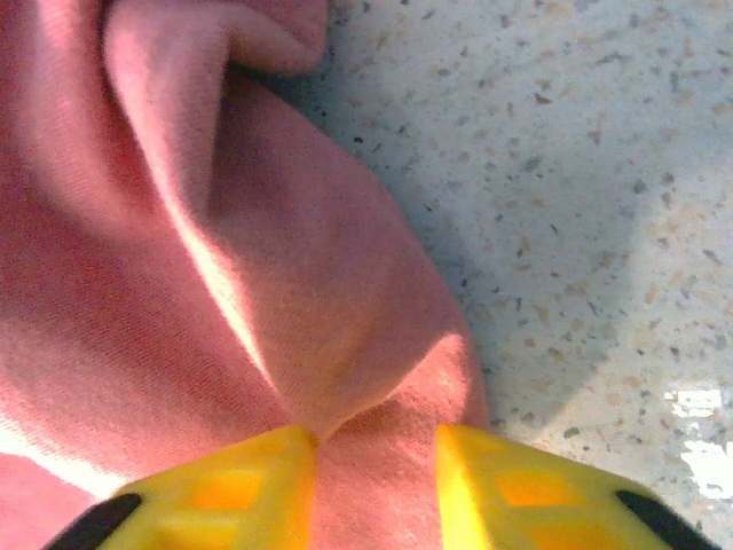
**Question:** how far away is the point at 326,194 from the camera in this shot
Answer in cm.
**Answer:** Roughly 8.8 cm.

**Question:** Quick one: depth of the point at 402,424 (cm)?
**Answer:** Roughly 9.9 cm.

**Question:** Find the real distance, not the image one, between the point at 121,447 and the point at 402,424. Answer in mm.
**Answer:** Roughly 59 mm.

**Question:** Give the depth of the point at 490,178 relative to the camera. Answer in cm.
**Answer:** Roughly 9.5 cm.

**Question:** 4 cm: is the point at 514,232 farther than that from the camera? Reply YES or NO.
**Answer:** YES.

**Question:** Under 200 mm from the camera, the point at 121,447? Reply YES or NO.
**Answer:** YES.

